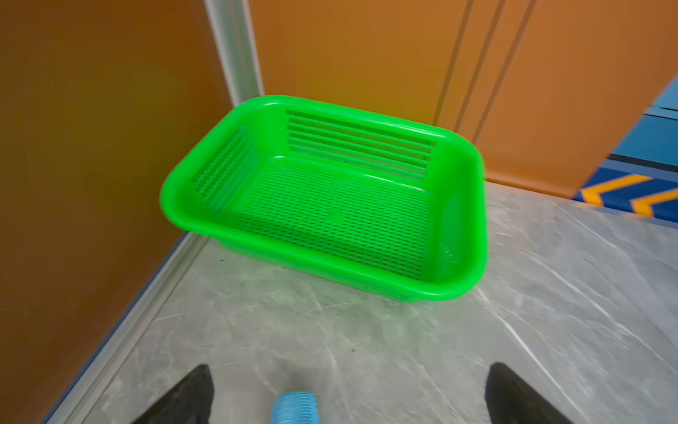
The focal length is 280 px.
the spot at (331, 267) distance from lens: 27 cm
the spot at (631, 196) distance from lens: 46 cm
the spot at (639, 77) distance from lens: 35 cm
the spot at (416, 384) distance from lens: 29 cm
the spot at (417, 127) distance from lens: 42 cm
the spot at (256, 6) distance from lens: 44 cm
